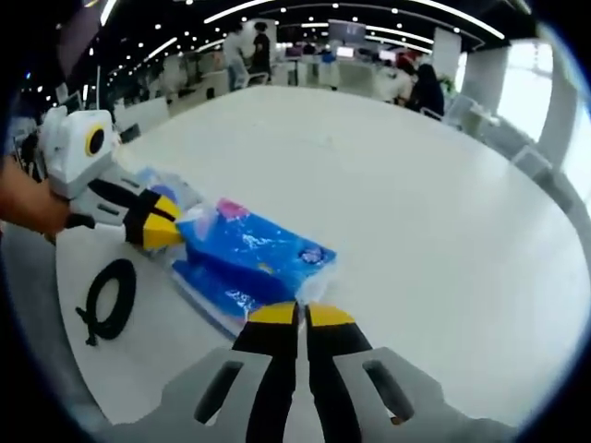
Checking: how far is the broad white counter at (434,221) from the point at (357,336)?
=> about 23.2 cm
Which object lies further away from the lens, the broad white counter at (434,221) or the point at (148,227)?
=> the broad white counter at (434,221)
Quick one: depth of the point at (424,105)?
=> about 158.6 cm
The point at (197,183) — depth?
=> about 29.1 cm
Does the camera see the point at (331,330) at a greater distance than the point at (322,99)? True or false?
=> false
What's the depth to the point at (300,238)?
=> about 17.0 cm
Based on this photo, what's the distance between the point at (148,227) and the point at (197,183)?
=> about 17.9 cm
